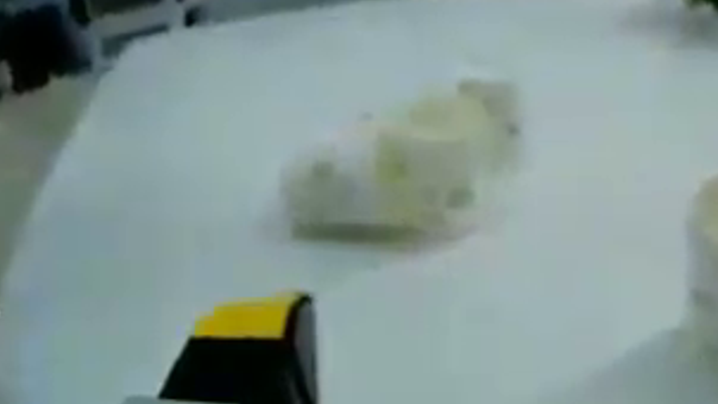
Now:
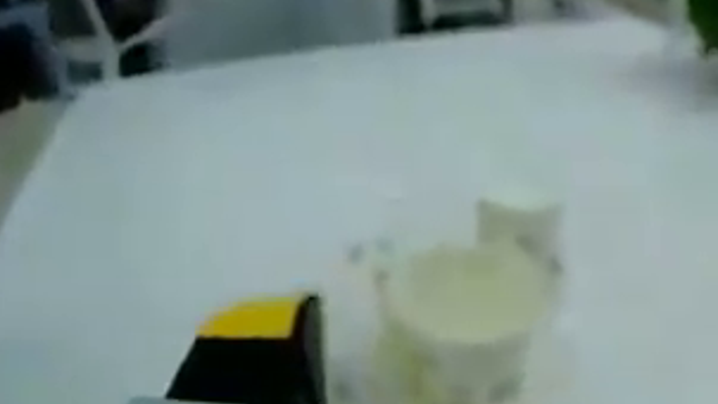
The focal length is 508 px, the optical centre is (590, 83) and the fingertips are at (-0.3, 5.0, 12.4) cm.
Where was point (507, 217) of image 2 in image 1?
[489, 110]
